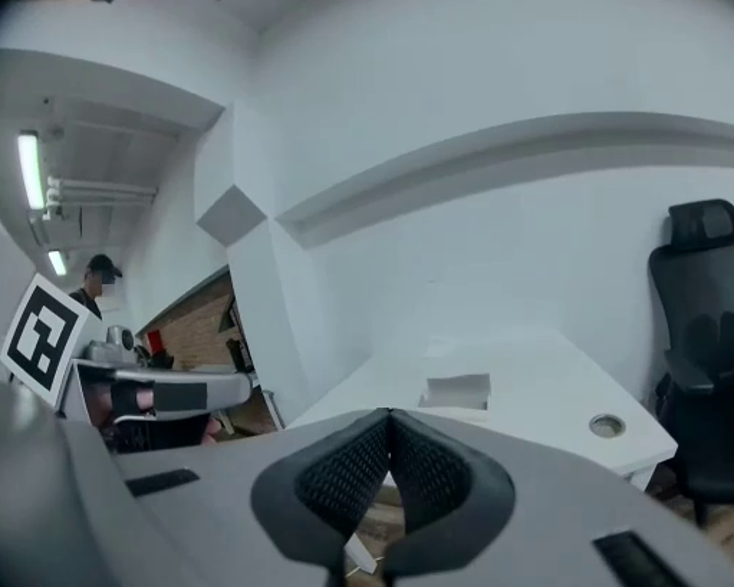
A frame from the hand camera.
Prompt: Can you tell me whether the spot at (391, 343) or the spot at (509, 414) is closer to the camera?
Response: spot at (509, 414)

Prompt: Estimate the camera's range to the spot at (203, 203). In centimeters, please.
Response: 91.4

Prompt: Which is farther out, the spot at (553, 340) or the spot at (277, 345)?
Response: spot at (277, 345)

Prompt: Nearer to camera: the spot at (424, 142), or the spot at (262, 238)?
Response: spot at (424, 142)

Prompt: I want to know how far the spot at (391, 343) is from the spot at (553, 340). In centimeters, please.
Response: 62.4

